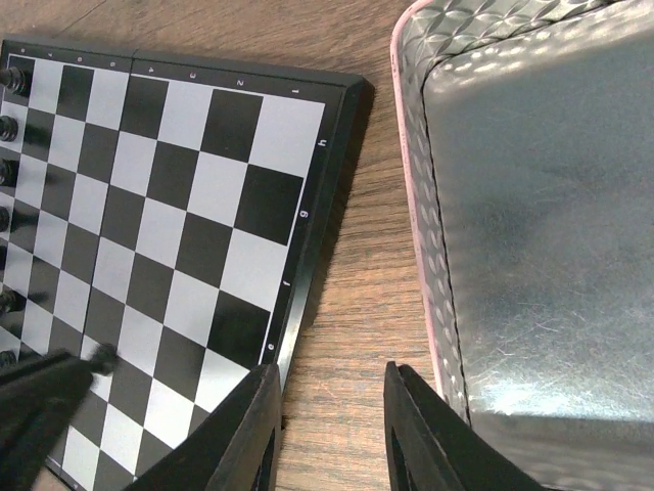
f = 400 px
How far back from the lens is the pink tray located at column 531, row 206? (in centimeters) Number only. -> 15.0
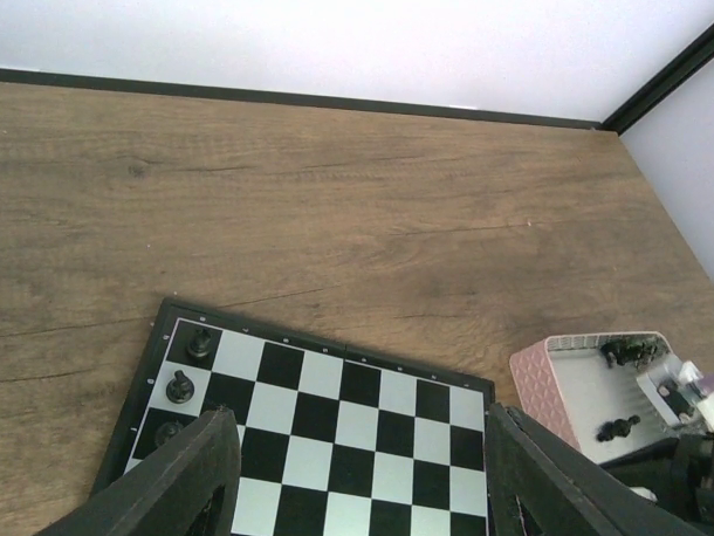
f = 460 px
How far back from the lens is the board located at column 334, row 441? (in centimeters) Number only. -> 32.8
